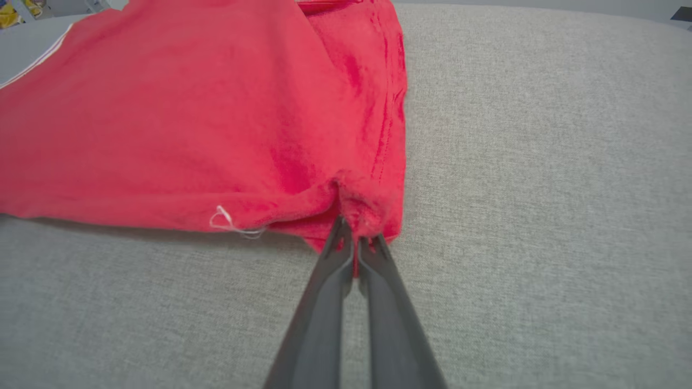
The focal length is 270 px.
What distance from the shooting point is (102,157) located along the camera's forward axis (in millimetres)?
179

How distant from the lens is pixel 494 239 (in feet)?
0.460

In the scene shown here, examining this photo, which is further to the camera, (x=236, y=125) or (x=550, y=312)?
(x=236, y=125)

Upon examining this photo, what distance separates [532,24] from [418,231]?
0.805 ft

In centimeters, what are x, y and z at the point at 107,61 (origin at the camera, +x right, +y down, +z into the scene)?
(-22.4, -12.5, 23.9)

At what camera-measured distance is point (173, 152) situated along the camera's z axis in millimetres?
174

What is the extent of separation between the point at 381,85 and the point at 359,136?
1.80 inches

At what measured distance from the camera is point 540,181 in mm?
153

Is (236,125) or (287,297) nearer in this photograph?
(287,297)

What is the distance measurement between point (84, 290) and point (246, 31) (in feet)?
0.753

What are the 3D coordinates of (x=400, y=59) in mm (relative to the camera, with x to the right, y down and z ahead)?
(43, -105, 204)

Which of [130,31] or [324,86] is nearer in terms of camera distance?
[324,86]

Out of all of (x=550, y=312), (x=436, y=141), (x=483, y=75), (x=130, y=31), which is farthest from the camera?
(x=130, y=31)

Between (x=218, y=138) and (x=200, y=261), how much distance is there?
3.17 inches

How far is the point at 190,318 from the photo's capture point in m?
0.136

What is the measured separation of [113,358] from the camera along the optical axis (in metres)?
0.132

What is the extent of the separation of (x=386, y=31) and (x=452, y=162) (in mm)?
135

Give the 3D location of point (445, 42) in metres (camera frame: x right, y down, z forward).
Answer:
(0.087, -0.131, 0.225)

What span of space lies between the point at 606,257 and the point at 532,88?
125 mm

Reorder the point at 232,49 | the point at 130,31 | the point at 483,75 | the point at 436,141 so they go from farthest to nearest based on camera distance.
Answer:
the point at 130,31 → the point at 232,49 → the point at 483,75 → the point at 436,141

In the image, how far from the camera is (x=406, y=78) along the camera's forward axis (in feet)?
0.635

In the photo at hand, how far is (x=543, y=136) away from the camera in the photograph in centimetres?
16.8

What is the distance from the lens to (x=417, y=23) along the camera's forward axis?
0.813 ft
